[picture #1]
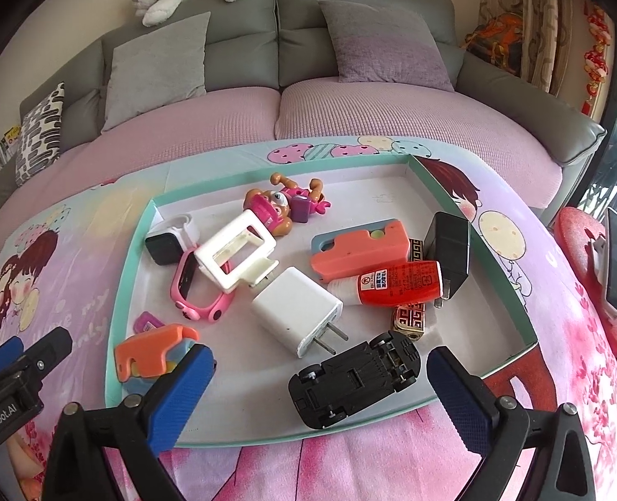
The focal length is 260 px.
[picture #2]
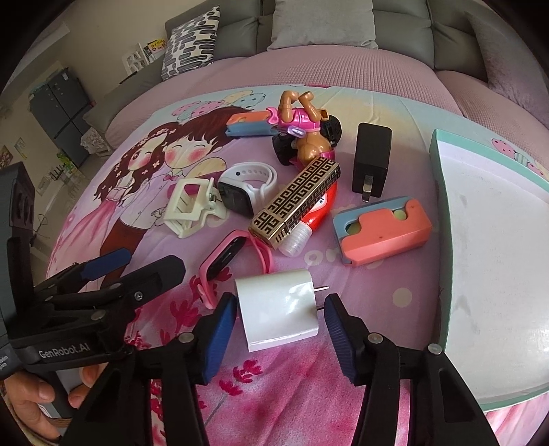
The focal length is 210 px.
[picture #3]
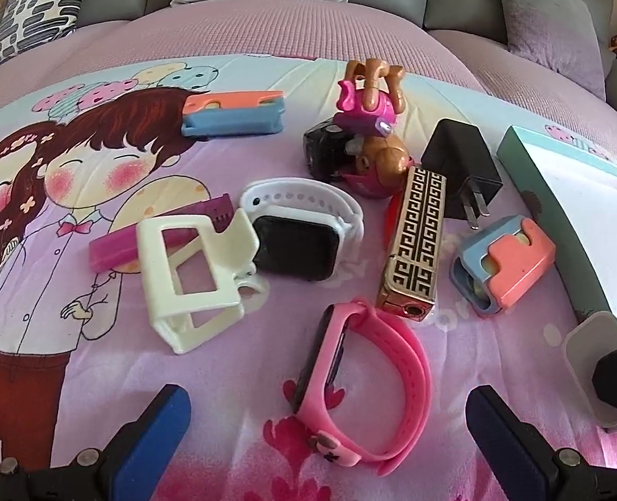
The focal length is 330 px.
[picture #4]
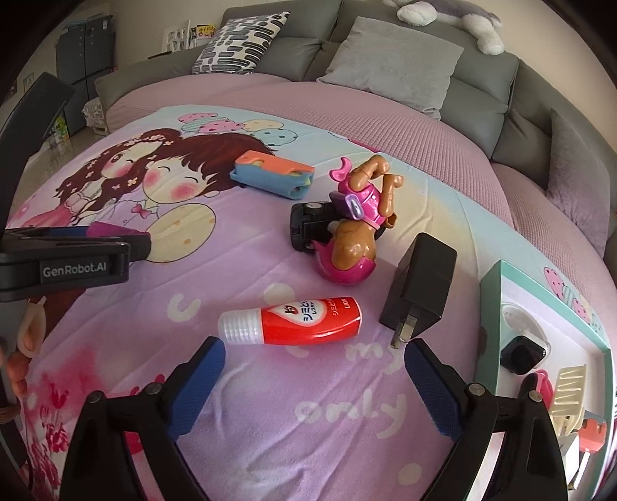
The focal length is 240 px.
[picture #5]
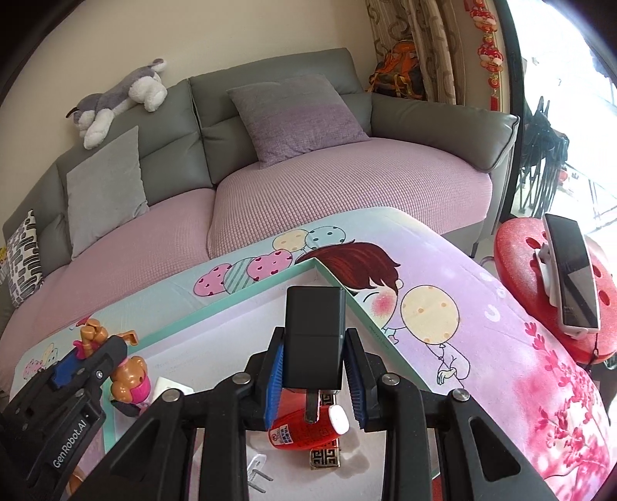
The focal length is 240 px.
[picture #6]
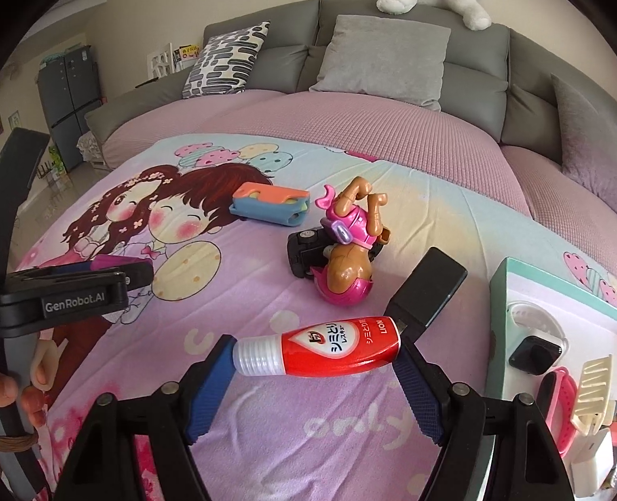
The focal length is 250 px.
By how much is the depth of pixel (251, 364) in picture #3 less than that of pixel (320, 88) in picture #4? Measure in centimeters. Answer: 38.0
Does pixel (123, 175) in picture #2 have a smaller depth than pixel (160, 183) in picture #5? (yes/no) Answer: yes
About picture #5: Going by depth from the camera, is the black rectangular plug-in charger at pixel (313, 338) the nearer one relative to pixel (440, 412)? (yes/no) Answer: no
